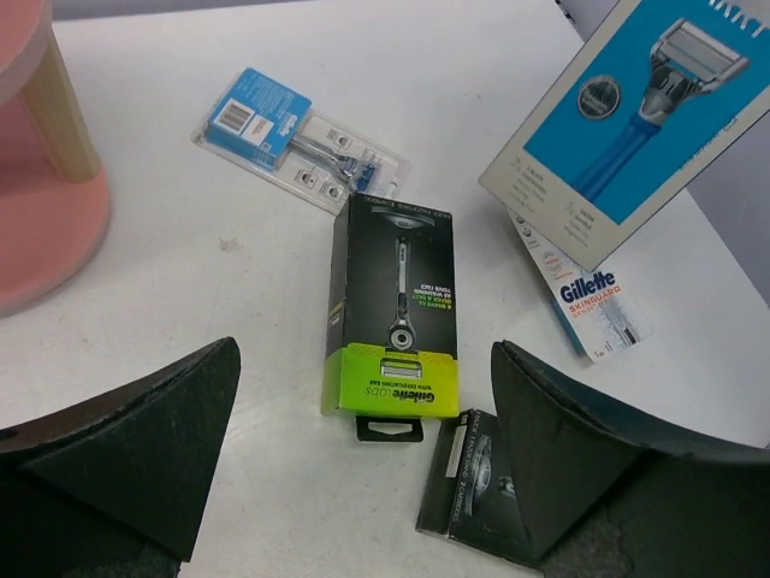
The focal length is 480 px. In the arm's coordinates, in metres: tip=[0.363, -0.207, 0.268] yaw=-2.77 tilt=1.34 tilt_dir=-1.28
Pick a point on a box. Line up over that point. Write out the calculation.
Box: at (391, 337)
Going straight down, the gripper lands at: (275, 446)
Offset right in the image: about 0.074 m
Offset up in the image: about 0.080 m
Image right, in the arm's axes = (cos(yaw), sin(yaw)) = (cos(-2.77), sin(-2.77)) = (-0.932, -0.363)
Image up, in the arm's axes = (-sin(yaw), cos(yaw)) = (0.363, -0.932)
Move = offset right * image right + offset up * image up = 0.074 * (-0.932, -0.363) + 0.080 * (0.363, -0.932) = (-0.040, -0.101) m
Goal = tip + move = (0.363, -0.207) + (-0.040, -0.101) = (0.323, -0.308) m
Length of the move = sqrt((-0.040)^2 + (-0.101)^2) = 0.109 m
Lined up already (within 0.02 m)? 0.109 >= 0.02, so no
